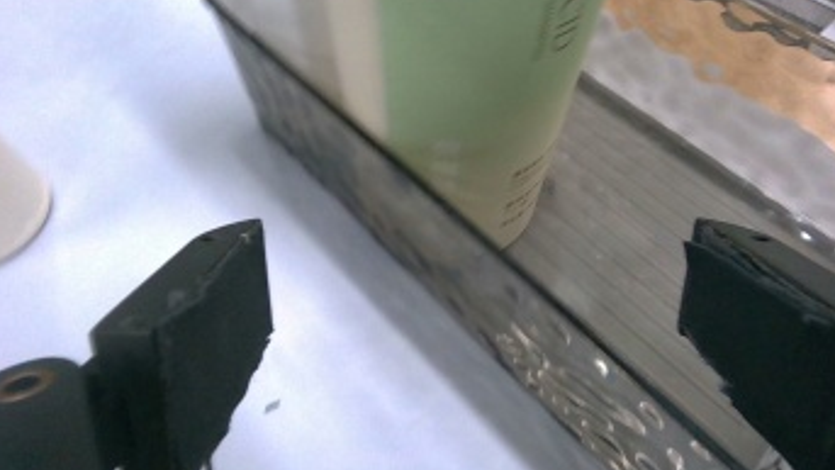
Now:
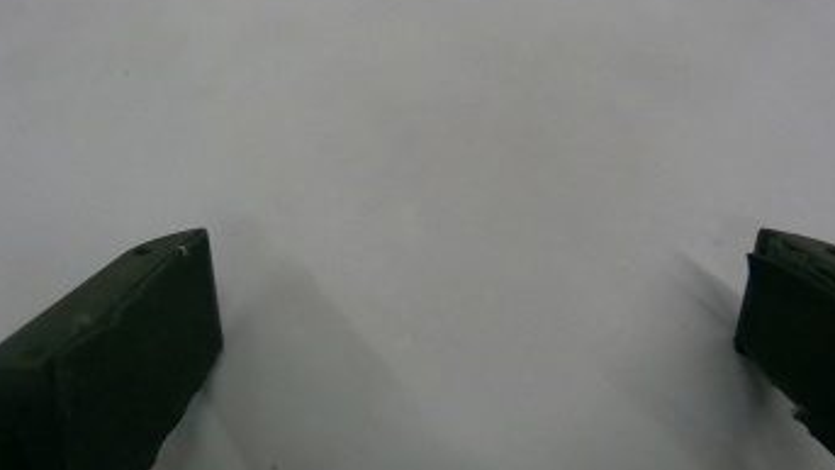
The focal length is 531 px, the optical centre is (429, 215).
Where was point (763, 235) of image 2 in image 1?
on the gripper
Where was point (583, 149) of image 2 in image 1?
out of view
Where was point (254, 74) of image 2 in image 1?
out of view
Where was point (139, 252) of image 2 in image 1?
on the gripper
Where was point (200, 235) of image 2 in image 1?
on the gripper
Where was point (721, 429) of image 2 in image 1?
out of view
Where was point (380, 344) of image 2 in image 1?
out of view
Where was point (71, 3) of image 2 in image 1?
out of view
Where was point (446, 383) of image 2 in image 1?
out of view
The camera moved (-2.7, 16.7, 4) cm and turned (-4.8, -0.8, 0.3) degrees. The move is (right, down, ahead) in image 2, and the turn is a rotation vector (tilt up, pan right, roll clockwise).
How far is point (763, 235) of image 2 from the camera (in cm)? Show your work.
In image 1: it moves with the camera, so can't triangulate
Depth by eye ≈ 8.0 cm
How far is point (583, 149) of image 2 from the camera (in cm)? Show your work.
In image 1: out of view, so can't triangulate
Depth by eye ≈ 11.4 cm
